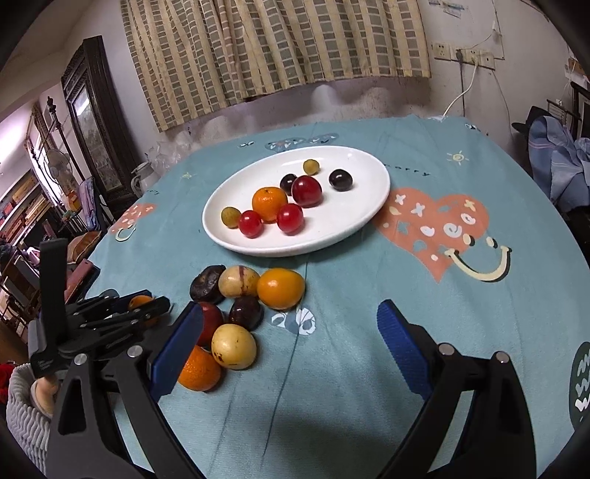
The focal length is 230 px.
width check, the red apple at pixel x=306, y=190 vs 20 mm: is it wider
Yes.
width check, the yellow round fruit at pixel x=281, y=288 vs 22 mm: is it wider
Yes.
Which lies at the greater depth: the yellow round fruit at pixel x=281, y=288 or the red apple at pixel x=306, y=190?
I think the red apple.
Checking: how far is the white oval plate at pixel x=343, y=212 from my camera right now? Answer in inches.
Estimated at 10.6 in.
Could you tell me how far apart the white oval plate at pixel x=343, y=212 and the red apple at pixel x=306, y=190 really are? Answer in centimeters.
Estimated: 5.3 cm.
